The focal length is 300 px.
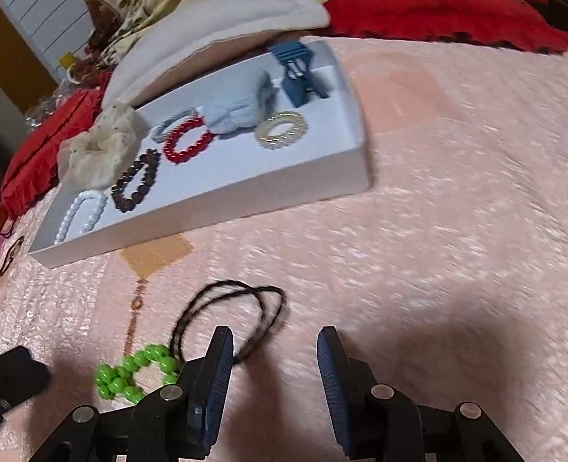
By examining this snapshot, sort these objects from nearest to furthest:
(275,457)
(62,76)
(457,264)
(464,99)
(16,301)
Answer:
(275,457), (457,264), (464,99), (16,301), (62,76)

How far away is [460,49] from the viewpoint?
0.821 ft

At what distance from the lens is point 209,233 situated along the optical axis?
7.56 inches

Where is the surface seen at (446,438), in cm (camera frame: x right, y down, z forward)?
(4.7, 5.7, 6.0)

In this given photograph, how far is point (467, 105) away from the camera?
18.9cm

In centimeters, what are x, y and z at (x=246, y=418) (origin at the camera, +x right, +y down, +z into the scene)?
(-1.6, 8.3, 11.4)

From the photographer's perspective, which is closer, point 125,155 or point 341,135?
point 341,135

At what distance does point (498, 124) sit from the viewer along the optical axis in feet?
0.550

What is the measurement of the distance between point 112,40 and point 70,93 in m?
0.242

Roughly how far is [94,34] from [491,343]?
1.233 meters

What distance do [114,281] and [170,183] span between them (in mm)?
96

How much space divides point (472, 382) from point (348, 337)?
5.9cm

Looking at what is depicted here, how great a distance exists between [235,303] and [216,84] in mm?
270

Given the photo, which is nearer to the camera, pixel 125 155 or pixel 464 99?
pixel 464 99

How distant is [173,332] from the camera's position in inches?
6.05

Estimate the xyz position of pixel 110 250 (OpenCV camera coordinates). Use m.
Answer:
(-0.146, 0.014, 0.222)

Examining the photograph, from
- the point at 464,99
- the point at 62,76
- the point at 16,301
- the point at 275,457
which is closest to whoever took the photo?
the point at 275,457

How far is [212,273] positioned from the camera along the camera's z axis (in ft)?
0.562

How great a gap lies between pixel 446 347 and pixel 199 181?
204 mm

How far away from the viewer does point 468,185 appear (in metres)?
0.148

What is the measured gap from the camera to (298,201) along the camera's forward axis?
17.7cm

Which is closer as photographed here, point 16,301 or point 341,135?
point 341,135

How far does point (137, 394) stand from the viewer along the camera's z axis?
13.2 centimetres
